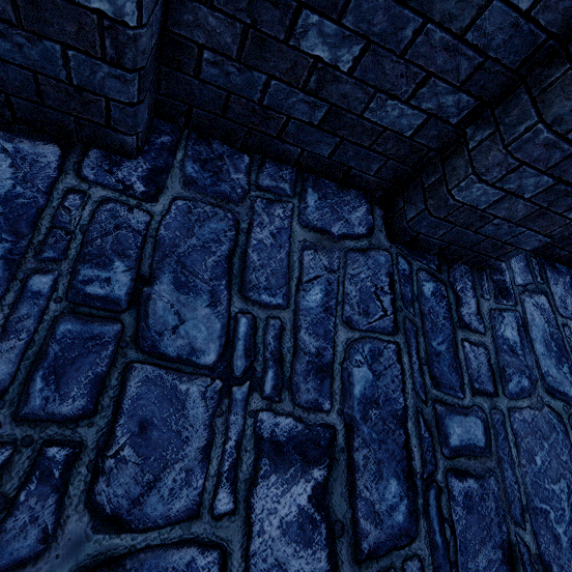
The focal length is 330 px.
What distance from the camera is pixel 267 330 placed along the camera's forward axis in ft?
5.97

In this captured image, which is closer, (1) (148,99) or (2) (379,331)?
(1) (148,99)

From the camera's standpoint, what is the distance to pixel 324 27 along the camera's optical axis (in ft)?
4.98

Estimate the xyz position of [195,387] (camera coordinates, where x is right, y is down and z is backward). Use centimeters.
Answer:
(-42, 47, -157)

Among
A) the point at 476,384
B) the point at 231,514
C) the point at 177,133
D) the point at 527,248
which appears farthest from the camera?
the point at 527,248

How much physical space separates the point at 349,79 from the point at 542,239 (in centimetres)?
176

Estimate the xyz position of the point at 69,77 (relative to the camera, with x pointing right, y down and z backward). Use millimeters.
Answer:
(-959, -929, -1437)

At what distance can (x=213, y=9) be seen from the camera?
1.48 metres

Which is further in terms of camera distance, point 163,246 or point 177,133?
point 177,133

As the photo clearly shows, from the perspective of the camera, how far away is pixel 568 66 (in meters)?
1.46

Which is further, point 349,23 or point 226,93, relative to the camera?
point 226,93

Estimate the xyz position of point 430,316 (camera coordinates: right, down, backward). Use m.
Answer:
(1.02, 0.21, -2.34)

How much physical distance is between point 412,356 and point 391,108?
1.52 m

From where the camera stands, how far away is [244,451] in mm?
1557

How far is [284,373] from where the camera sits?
69.6 inches

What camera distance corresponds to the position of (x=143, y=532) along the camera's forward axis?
132 centimetres

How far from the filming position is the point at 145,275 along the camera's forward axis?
1670mm

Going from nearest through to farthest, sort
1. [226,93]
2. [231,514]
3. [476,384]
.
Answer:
[231,514]
[226,93]
[476,384]

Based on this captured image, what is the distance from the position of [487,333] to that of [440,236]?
827 mm

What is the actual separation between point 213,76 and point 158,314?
4.33 ft

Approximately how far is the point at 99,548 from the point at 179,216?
148 centimetres

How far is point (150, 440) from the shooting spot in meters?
1.43

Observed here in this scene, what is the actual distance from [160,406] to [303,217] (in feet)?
4.60
